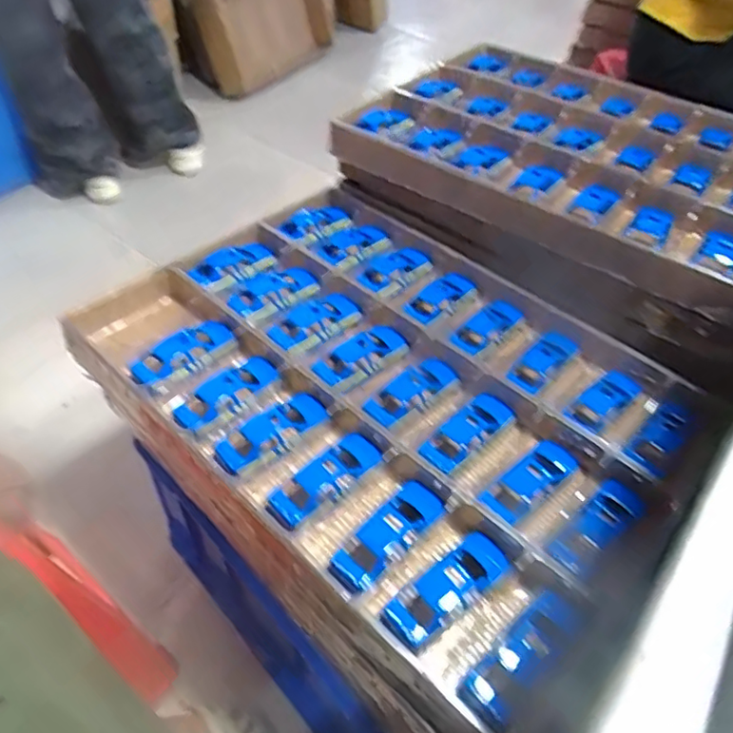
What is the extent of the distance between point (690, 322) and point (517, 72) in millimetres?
613

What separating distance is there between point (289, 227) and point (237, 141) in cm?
138.3

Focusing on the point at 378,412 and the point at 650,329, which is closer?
the point at 378,412

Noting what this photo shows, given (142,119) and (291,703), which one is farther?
(142,119)

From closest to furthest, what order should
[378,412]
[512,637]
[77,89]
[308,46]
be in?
[512,637] < [378,412] < [77,89] < [308,46]

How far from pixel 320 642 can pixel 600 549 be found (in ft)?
0.926

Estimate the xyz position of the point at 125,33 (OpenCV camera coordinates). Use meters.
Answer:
(-0.589, -0.808, 1.443)

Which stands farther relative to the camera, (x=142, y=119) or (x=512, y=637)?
(x=142, y=119)

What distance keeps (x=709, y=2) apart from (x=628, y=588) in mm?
1044

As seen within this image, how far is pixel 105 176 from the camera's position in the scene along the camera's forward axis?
63.92 inches

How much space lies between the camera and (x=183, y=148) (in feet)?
5.560

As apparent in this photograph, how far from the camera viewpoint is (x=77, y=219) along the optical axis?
1840 millimetres

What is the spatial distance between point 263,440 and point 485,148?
0.517 meters

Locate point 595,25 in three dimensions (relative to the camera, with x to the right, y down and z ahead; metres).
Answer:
(0.567, -0.842, 1.471)

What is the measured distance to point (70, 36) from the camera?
4.707 feet

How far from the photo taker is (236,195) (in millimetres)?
2008

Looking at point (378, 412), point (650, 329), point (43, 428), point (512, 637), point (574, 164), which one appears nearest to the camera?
point (512, 637)

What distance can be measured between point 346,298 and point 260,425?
234 mm

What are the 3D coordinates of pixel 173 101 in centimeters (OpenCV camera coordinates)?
(-52.1, -71.3, 159.1)

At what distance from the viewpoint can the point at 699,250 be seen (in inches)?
29.15

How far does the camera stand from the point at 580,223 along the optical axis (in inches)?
28.29

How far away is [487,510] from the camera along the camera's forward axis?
1.788ft

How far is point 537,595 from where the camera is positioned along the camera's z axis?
1.733 ft
